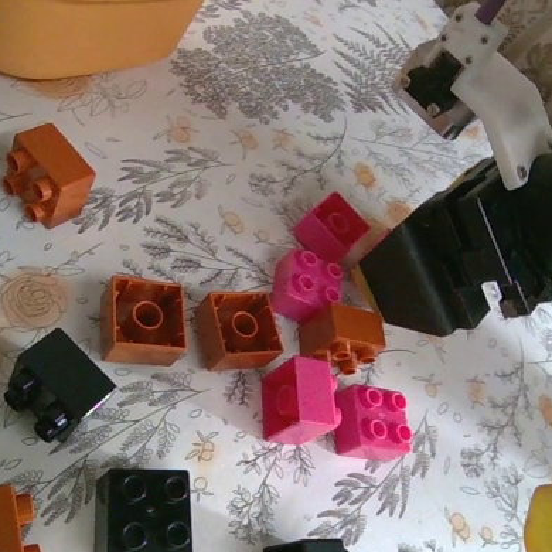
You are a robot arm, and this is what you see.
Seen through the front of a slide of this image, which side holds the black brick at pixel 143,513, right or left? Left.
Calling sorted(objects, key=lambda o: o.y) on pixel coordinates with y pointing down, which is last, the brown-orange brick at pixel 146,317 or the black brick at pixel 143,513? The black brick.
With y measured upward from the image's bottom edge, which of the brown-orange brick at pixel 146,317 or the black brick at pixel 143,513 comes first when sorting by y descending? The brown-orange brick.
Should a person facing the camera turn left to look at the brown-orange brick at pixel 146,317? No.
